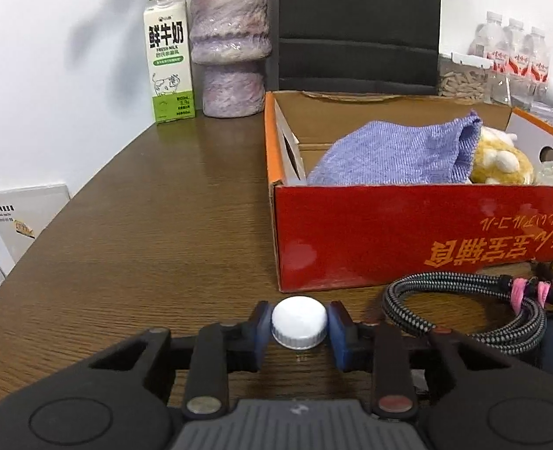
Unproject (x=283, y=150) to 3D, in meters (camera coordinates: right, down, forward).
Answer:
(0.005, -0.052, 0.224)

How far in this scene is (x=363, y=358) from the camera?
96 millimetres

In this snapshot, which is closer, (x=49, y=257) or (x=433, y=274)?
(x=433, y=274)

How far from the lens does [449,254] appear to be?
0.177m

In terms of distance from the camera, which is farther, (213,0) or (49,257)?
(213,0)

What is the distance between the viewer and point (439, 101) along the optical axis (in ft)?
1.121

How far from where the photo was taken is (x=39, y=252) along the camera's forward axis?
24.2cm

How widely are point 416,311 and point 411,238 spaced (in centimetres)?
4.4

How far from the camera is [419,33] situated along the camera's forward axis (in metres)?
0.415

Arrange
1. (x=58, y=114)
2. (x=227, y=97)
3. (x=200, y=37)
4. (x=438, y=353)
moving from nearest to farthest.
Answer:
(x=438, y=353) → (x=200, y=37) → (x=227, y=97) → (x=58, y=114)

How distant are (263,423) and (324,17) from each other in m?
0.518

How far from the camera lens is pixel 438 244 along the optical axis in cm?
17.1

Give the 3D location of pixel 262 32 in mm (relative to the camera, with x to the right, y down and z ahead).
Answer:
(-28, -305, 455)

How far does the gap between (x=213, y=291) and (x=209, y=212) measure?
95 mm

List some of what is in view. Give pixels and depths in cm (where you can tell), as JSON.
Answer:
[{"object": "white bottle cap", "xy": [299, 322], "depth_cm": 14.9}, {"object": "milk carton", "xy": [169, 56], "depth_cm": 48.0}, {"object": "red cardboard box", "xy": [435, 238], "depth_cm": 16.9}, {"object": "purple cloth", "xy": [396, 152], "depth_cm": 24.3}, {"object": "coiled braided cable", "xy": [466, 304]}, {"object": "black paper bag", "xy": [358, 14], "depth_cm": 41.6}]

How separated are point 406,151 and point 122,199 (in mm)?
271

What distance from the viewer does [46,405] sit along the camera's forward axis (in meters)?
0.049

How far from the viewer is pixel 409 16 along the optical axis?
0.402 meters
